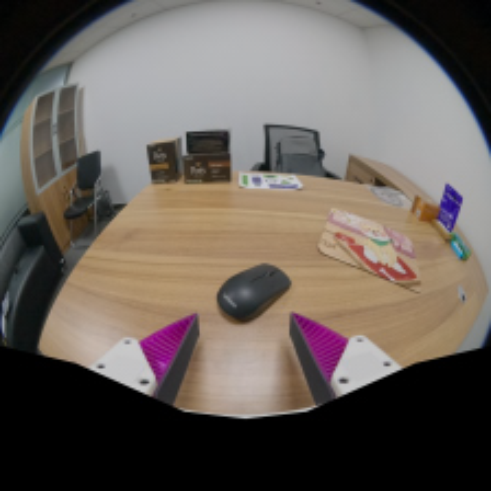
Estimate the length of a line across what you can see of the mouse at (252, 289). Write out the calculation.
Actual span ≈ 5.7 cm
Edge pixels: (238, 274), (267, 306)
Span in the image = √((267 − 238)² + (306 − 274)²) = 43 px
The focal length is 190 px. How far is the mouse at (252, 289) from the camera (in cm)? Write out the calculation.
Distance from the camera = focal length × actual span / span in the image = 190 × 5.7 / 43 = 25.2 cm
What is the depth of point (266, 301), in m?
0.235
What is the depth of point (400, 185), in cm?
79.2
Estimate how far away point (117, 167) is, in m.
1.655
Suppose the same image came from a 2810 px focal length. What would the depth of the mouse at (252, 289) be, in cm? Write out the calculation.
Distance from the camera = focal length × actual span / span in the image = 2810 × 5.7 / 43 = 372.5 cm
